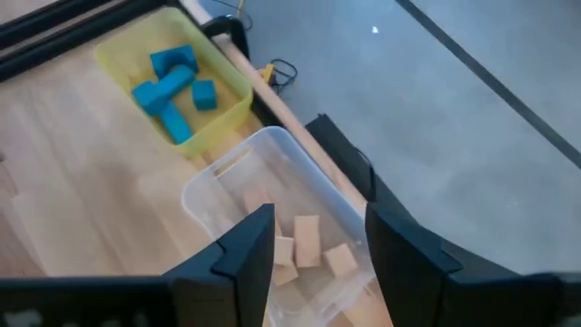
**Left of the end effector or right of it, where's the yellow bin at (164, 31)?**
That's left.

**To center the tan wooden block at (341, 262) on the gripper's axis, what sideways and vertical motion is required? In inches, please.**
The gripper should go 1.7 inches right and 6.8 inches down.

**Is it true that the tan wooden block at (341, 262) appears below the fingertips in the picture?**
Yes.

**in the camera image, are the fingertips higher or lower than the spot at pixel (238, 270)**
The fingertips are higher in the camera image.

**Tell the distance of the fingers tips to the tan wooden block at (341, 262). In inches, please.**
I estimate 10.2 inches.

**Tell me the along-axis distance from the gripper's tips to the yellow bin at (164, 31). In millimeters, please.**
Roughly 372 millimeters ahead of the tips.

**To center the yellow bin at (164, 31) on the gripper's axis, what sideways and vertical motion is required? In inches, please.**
To line the gripper up with the yellow bin at (164, 31) in its own frame, it should move 8.0 inches left and 3.4 inches up.

